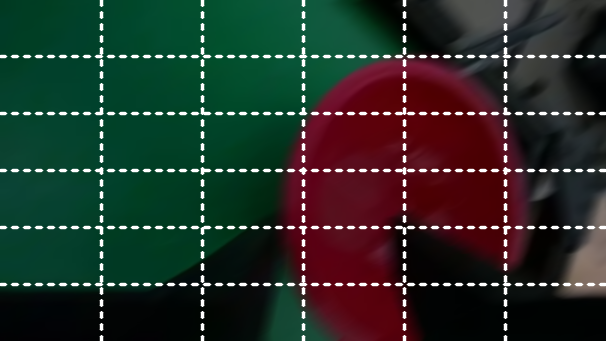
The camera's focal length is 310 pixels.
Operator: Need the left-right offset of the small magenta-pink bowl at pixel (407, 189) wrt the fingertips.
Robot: Measured left/right from the fingertips, the small magenta-pink bowl at pixel (407, 189) sits 3.8 cm to the right.
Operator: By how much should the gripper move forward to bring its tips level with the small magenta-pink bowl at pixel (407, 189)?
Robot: For the fingertips to be even with the small magenta-pink bowl at pixel (407, 189), the arm must advance 4.1 cm.
